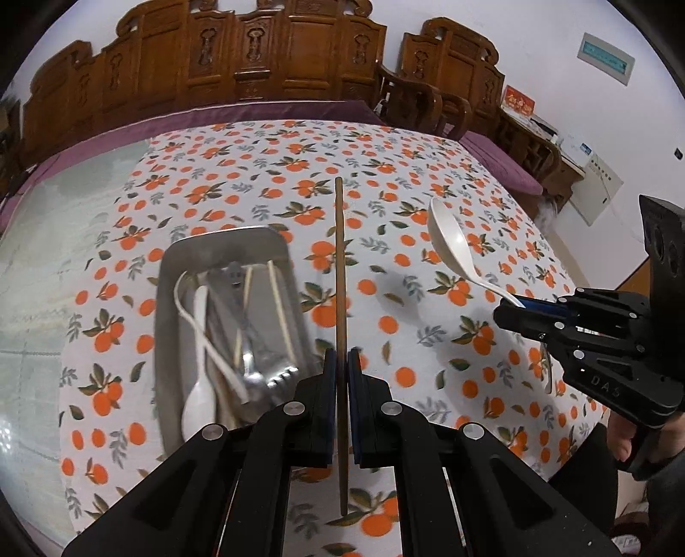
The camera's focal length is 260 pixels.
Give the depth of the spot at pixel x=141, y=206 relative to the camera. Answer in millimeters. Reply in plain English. The distance between the camera and the spot at pixel x=141, y=206 comes out to 303 mm.
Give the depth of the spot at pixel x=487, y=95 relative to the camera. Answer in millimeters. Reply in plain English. The distance between the camera and the spot at pixel x=487, y=95 comes out to 1059 mm.
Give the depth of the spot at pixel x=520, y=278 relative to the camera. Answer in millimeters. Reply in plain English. The distance between the camera and the spot at pixel x=520, y=278 comes out to 359 mm.
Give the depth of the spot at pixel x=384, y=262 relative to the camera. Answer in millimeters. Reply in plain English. The distance between the camera and the spot at pixel x=384, y=262 comes out to 317 mm.
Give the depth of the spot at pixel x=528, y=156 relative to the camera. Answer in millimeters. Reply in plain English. The distance between the camera and the spot at pixel x=528, y=156 comes out to 1021 mm.
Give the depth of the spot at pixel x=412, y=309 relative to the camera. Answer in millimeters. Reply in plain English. The distance between the camera and the spot at pixel x=412, y=309 comes out to 285 mm.
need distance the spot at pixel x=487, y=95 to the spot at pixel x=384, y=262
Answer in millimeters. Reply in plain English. Measured in 3D, the distance from the spot at pixel x=487, y=95 to the spot at pixel x=384, y=262 is 1578 mm.
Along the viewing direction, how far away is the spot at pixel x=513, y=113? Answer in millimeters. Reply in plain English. The scene depth at the spot at pixel x=513, y=113 is 1135 mm.
